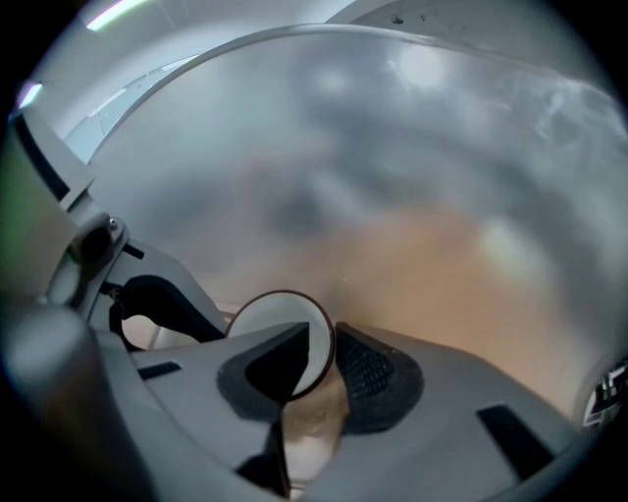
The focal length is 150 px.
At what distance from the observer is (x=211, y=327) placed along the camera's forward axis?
3.27 inches
